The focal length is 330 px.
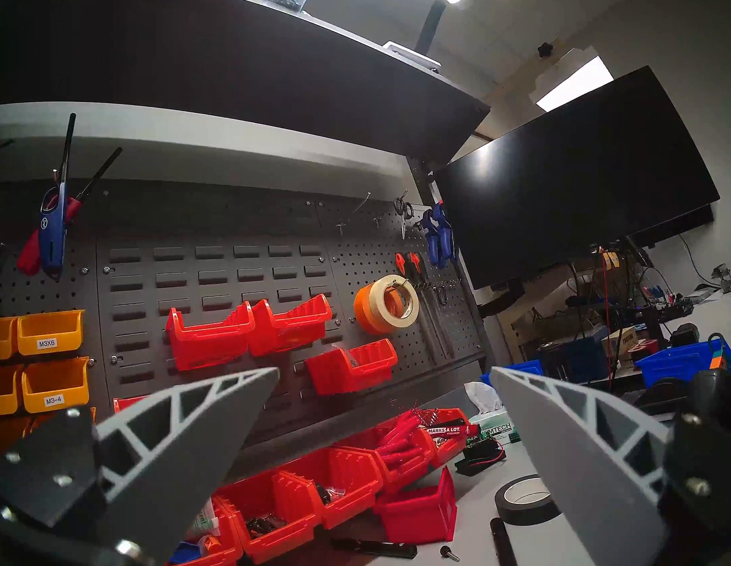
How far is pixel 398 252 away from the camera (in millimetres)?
916

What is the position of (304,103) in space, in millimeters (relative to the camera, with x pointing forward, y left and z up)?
(750, 146, 427)

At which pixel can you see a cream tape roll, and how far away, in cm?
(403, 319), 68.3 cm

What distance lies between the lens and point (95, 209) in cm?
52.7

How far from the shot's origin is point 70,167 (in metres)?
0.610

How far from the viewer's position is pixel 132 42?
1.555ft

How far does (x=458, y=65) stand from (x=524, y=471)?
2611mm

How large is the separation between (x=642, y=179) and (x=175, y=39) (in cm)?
98.0

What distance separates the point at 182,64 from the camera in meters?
0.560

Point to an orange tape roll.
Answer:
[365, 310]

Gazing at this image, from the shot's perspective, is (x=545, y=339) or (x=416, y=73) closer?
(x=416, y=73)

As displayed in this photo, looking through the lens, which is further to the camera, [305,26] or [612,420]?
[305,26]

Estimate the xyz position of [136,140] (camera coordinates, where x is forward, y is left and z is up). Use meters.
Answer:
(0.718, 0.555, 0.344)

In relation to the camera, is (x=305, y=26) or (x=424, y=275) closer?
(x=305, y=26)

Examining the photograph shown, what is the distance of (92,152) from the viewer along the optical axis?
0.648 m

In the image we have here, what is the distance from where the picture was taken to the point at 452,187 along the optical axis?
870 mm

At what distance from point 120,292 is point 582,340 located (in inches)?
48.33

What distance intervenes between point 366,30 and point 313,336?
1.927 meters

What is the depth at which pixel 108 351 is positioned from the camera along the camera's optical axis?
18.65 inches
